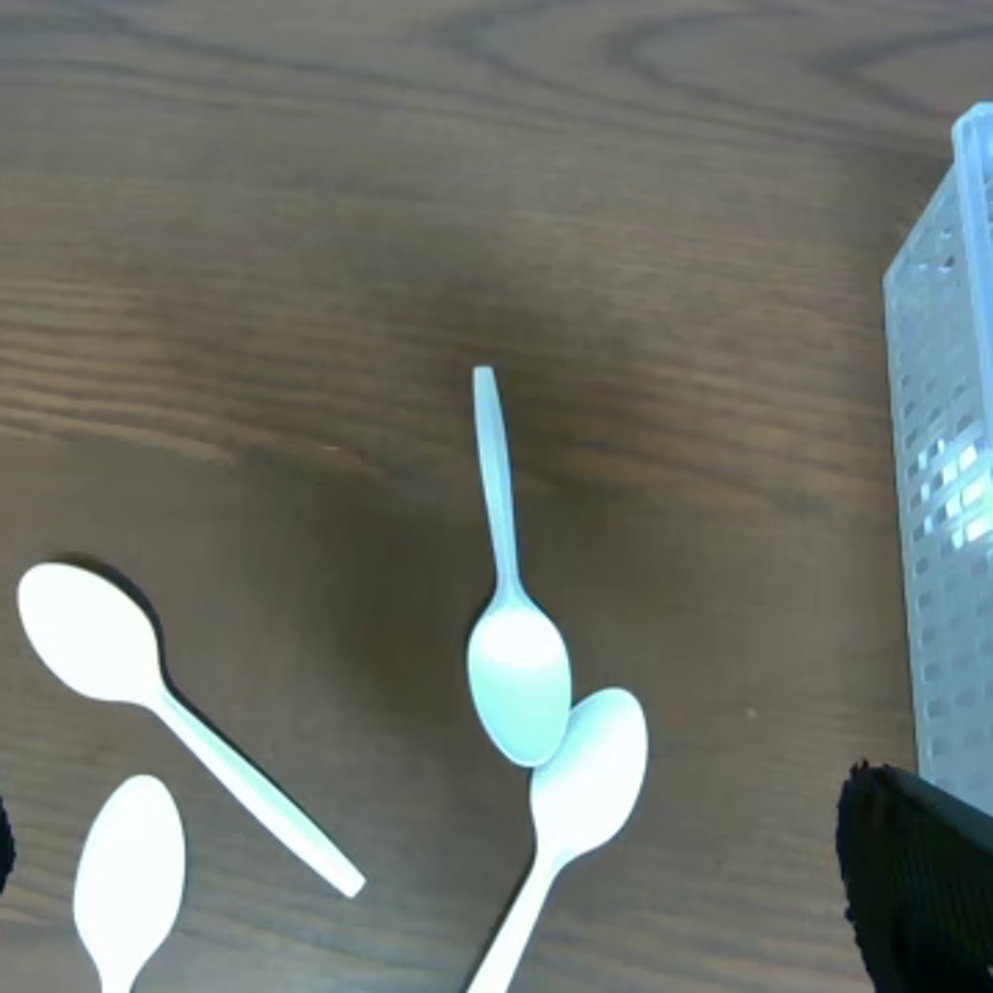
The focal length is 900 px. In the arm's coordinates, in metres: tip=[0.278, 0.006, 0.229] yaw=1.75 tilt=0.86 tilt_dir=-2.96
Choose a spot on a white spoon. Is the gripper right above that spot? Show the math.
White spoon: at (519, 663)
Spot straight below the gripper: (407, 861)
Offset right in the image ≈ 0.041 m
Offset up in the image ≈ 0.067 m
Image right, in the arm's axes = (cos(yaw), sin(yaw)) = (cos(1.75), sin(1.75)) = (-0.178, 0.984)
Image up, in the arm's axes = (-sin(yaw), cos(yaw)) = (-0.984, -0.178)
Move = offset right × image right + offset up × image up = 0.041 × (-0.178, 0.984) + 0.067 × (-0.984, -0.178) = (-0.073, 0.028) m
Target = tip + move = (0.278, 0.006) + (-0.073, 0.028) = (0.205, 0.034) m
Length of the move = √((-0.073)² + 0.028²) = 0.078 m
Lined up (within 0.02 m)? 0.078 ≥ 0.02, so no
